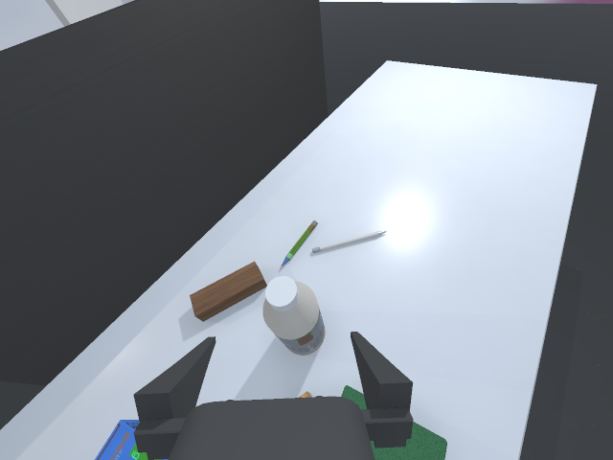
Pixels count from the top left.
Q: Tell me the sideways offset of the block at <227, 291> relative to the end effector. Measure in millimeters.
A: Something like 93 millimeters to the left.
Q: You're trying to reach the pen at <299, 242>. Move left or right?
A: Should be right.
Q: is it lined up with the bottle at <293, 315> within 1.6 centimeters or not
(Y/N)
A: N
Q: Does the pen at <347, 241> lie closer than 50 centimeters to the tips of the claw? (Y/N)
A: Y
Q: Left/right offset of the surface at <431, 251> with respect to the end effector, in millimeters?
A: It comes to 216 millimeters to the right.
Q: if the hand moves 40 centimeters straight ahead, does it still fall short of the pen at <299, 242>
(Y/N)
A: N
